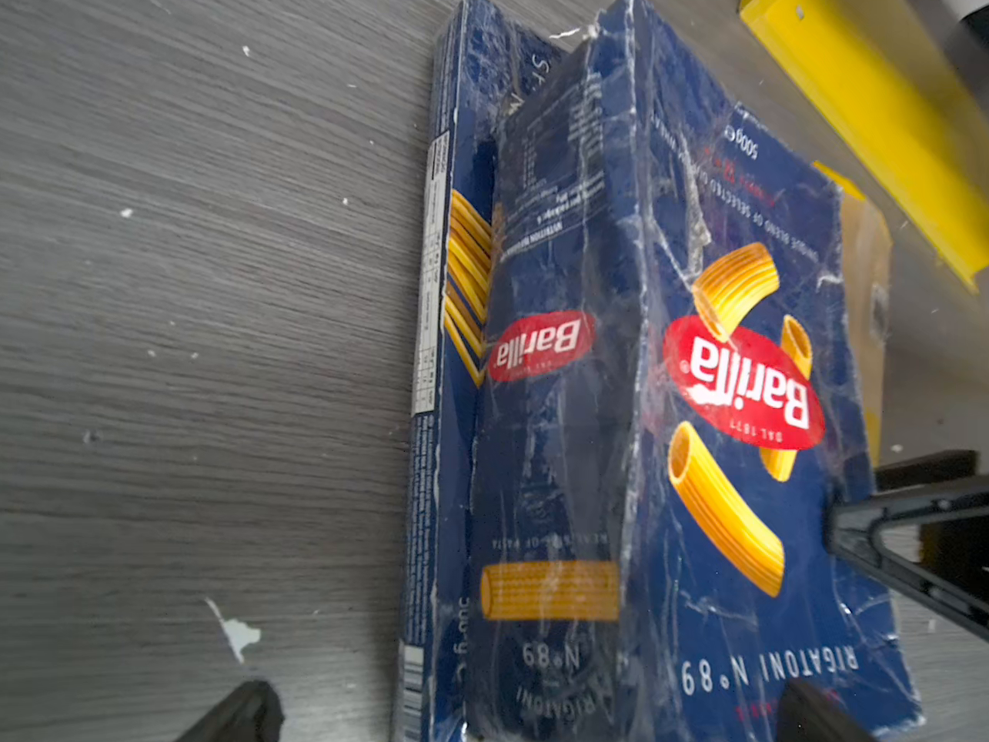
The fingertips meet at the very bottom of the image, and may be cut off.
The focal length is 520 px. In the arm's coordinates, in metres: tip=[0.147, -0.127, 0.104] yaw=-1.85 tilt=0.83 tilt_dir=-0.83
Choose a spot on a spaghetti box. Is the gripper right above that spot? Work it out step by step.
Spaghetti box: pixel (441, 375)
Going straight down, the gripper lands at: (370, 633)
Gap right in the image ≈ 0.009 m
Gap up in the image ≈ 0.080 m
Image right, in the arm's axes = (cos(yaw), sin(yaw)) = (cos(-1.85), sin(-1.85)) = (-0.276, -0.961)
Image up, in the arm's axes = (-sin(yaw), cos(yaw)) = (0.961, -0.276)
Move = gap right · image right + gap up · image up = 0.009 · (-0.276, -0.961) + 0.080 · (0.961, -0.276) = (0.074, -0.031) m
Target = tip + move = (0.147, -0.127) + (0.074, -0.031) = (0.221, -0.158) m
Distance to move = √(0.074² + (-0.031)²) = 0.080 m
Lined up (within 0.02 m)? 0.080 ≥ 0.02, so no
